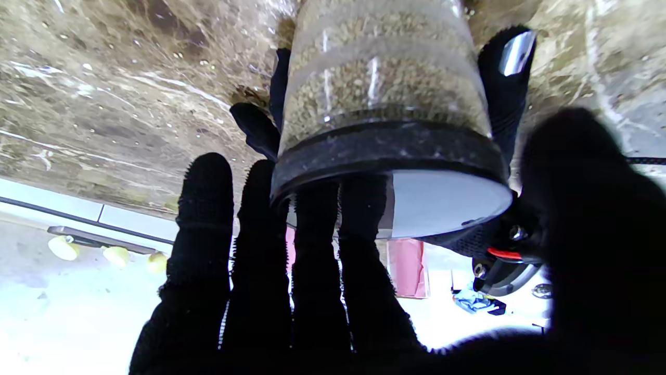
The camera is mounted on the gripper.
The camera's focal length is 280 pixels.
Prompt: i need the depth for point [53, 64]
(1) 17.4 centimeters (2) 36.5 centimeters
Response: (1) 17.4 centimeters

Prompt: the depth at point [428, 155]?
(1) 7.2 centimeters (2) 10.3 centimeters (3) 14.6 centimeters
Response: (1) 7.2 centimeters

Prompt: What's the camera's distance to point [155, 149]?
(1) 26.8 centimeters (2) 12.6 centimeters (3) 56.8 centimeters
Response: (1) 26.8 centimeters

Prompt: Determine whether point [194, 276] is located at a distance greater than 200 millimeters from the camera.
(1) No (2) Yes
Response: (1) No

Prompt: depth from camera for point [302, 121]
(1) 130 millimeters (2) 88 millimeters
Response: (2) 88 millimeters

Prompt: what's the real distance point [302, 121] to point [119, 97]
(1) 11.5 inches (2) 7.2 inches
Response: (2) 7.2 inches

